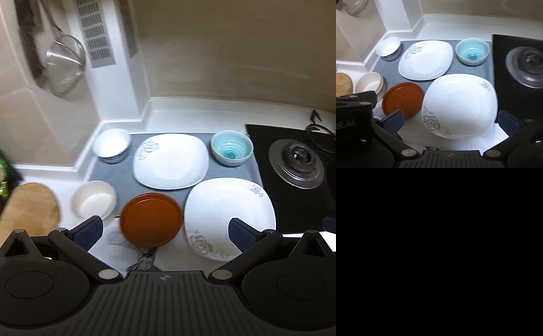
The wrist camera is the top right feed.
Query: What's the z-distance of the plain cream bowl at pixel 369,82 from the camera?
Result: 53.6cm
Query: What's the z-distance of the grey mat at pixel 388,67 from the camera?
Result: 58.8cm
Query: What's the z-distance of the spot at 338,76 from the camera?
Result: 62.5cm
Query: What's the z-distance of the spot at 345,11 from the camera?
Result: 40.4cm
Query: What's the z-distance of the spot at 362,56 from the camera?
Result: 56.2cm
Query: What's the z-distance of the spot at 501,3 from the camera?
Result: 54.1cm
